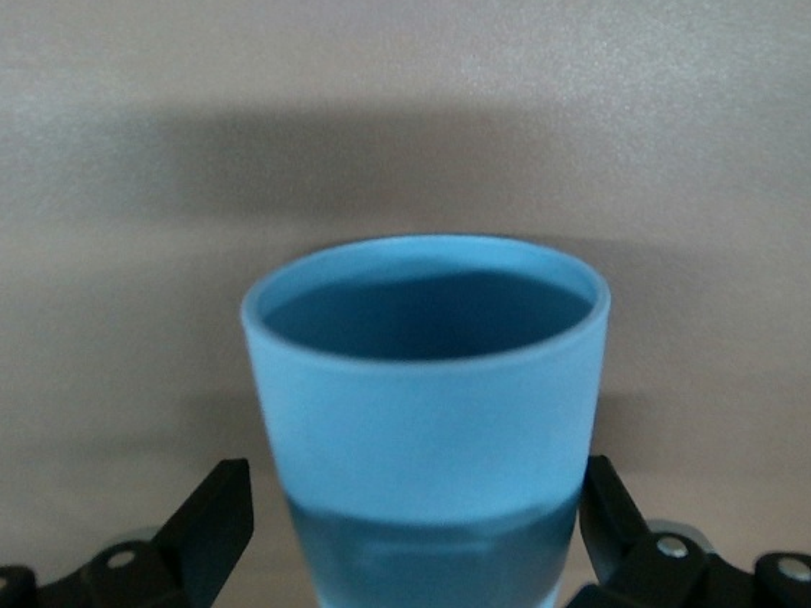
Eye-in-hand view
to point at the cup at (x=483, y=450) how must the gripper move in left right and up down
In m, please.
0.02 to the right / 0.03 up

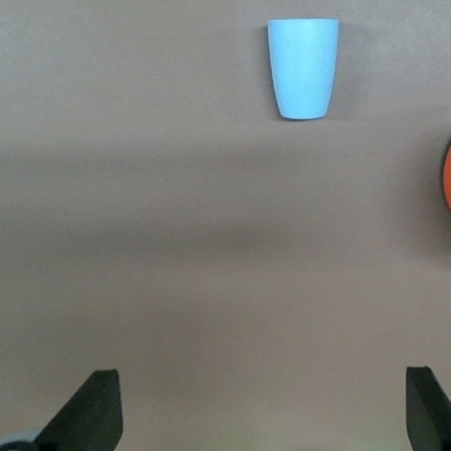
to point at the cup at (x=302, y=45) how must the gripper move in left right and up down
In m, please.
0.02 to the right / 0.18 up

